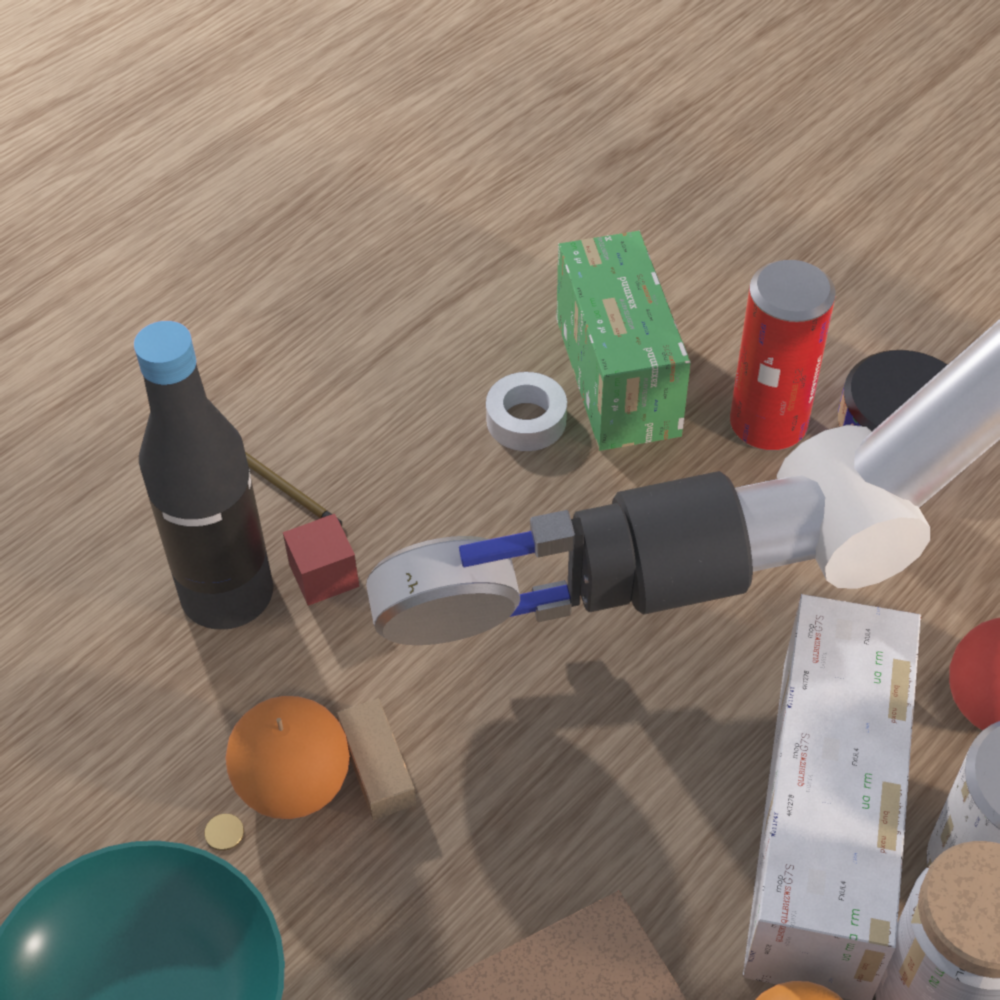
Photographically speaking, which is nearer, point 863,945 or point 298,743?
point 863,945

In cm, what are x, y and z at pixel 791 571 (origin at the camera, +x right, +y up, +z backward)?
(18.7, -4.6, -104.4)

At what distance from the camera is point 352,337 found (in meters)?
1.174

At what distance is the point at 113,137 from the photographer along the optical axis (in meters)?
1.311

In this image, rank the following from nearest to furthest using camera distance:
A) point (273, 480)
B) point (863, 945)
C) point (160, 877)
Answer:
point (863, 945), point (160, 877), point (273, 480)

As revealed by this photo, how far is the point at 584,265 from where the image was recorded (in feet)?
3.632

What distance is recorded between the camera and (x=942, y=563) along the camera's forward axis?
1046 mm

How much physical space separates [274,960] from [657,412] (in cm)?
43.9

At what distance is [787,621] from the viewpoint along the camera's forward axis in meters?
1.021

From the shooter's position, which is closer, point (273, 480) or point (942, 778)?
point (942, 778)

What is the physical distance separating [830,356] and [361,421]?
33.5 centimetres

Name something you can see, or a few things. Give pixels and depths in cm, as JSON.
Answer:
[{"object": "cube", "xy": [321, 559], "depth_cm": 101.1}]

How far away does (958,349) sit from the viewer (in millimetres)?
1159

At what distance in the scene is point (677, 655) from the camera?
1.007m

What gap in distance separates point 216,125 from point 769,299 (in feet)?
1.756

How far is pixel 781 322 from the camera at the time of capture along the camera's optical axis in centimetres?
100.3

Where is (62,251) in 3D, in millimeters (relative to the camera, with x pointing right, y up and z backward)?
(-330, 188, -1232)

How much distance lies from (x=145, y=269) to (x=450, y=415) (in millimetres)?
273
